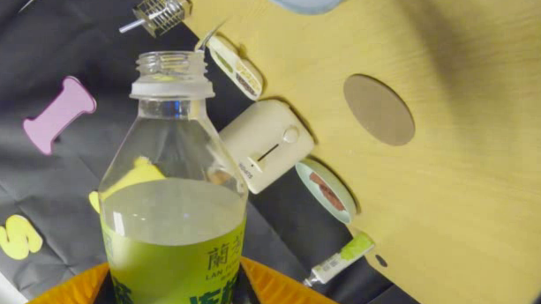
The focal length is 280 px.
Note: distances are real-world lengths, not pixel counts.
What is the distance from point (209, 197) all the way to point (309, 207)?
805 mm

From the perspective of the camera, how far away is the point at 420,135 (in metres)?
0.277

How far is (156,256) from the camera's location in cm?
8.7

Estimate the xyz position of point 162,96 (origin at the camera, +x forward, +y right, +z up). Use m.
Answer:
(0.091, -0.036, 0.022)

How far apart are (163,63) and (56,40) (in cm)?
90.1

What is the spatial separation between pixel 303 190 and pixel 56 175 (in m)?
0.780

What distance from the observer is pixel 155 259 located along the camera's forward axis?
0.087 metres

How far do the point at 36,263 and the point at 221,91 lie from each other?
1004 millimetres

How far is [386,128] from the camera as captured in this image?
319mm

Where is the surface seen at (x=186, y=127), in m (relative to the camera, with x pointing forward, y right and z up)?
(0.096, -0.029, 0.010)

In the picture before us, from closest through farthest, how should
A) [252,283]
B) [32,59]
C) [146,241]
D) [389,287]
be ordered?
[146,241], [252,283], [32,59], [389,287]

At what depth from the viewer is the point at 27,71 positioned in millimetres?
632

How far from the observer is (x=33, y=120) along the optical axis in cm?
66.7

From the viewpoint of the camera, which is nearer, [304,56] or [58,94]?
[304,56]

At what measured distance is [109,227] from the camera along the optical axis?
0.088 m

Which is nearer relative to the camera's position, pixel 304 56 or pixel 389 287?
pixel 304 56

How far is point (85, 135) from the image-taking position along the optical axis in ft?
2.351

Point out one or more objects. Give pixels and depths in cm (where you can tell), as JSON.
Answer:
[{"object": "wooden table", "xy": [487, 171]}, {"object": "small wire cage", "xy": [161, 11]}, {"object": "bottle", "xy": [174, 215], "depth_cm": 8.7}, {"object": "round brown coaster", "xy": [379, 109]}, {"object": "cream-coloured box", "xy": [266, 143], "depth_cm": 48.5}]
